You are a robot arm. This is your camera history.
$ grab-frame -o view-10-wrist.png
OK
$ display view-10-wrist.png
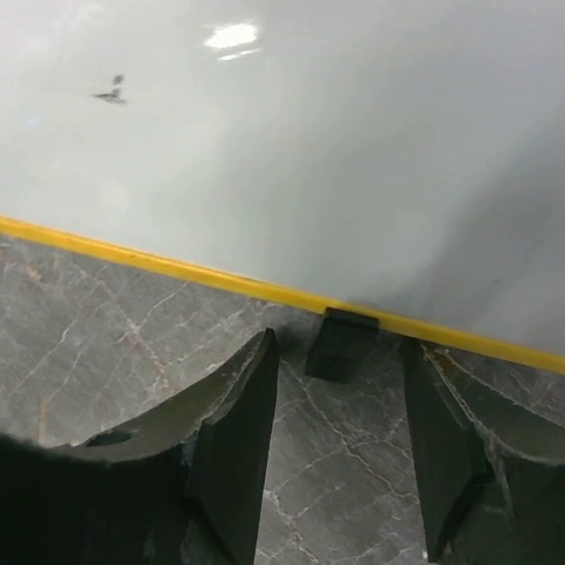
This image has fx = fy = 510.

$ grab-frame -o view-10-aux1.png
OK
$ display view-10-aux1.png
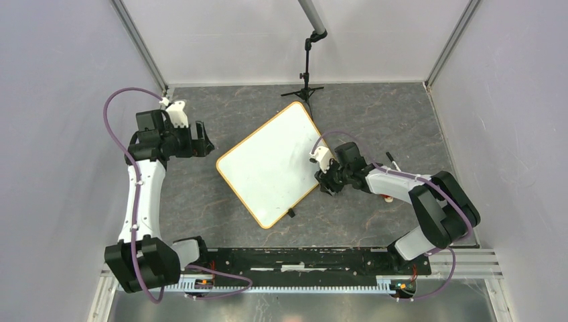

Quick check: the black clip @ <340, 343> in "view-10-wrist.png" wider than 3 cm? No.
